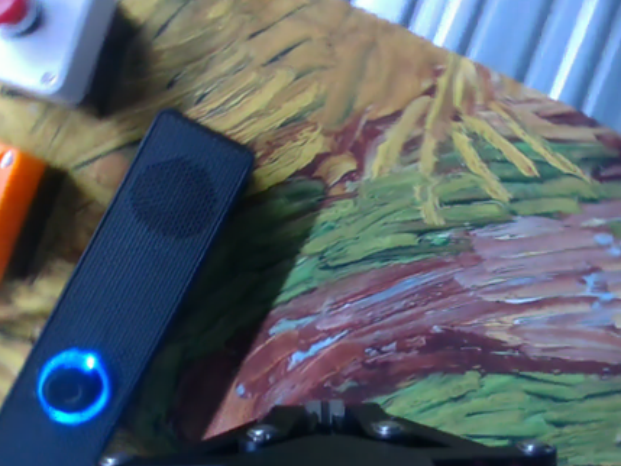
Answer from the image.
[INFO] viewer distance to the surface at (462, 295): 40 cm.
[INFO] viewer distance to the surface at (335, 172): 40 cm.
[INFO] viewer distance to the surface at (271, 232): 40 cm.
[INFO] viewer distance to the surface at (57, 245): 40 cm.
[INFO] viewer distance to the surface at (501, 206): 40 cm.
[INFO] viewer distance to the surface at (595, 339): 39 cm.
